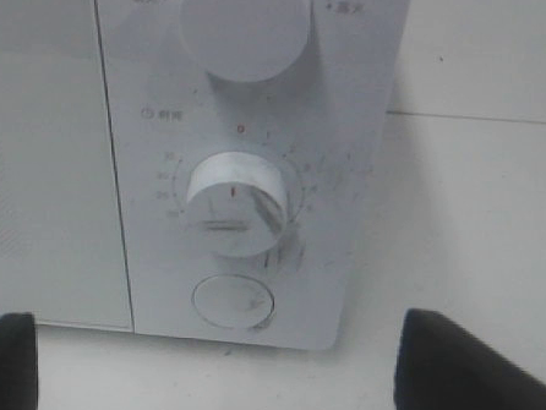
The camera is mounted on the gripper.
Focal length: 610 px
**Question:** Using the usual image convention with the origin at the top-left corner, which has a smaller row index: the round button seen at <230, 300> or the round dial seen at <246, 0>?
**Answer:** the round dial

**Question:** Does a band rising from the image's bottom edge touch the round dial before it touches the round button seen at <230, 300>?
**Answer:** no

